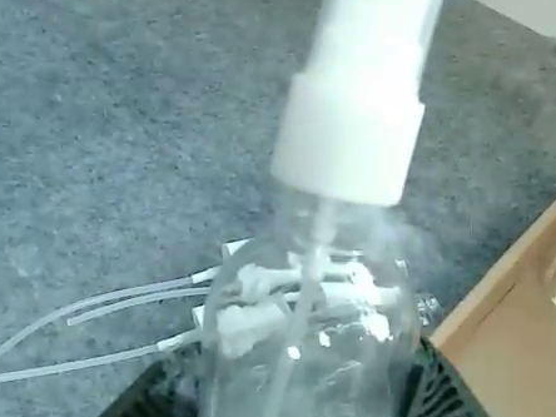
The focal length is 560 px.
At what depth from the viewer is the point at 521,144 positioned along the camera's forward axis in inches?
13.64

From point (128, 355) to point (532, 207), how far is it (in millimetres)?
228

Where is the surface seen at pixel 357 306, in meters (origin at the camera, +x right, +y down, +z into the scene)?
(0.016, 0.019, 0.111)

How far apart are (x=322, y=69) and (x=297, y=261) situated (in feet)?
0.121

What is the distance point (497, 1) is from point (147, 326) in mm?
375

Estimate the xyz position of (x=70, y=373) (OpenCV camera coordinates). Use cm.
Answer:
(-8.5, 6.8, 23.6)

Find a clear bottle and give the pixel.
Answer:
(303, 408)

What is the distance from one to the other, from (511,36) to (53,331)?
37.4cm

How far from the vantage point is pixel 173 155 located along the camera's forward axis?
327mm

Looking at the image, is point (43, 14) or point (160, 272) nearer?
point (160, 272)

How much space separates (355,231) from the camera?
11.1 centimetres

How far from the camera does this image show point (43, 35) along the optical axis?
39.8 cm

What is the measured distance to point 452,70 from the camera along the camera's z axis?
39.5 centimetres

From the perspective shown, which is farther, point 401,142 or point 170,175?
point 170,175

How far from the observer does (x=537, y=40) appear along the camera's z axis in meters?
0.427

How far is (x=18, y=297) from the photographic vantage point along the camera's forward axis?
0.260 metres

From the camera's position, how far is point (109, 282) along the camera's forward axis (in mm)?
267

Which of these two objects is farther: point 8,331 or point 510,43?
point 510,43
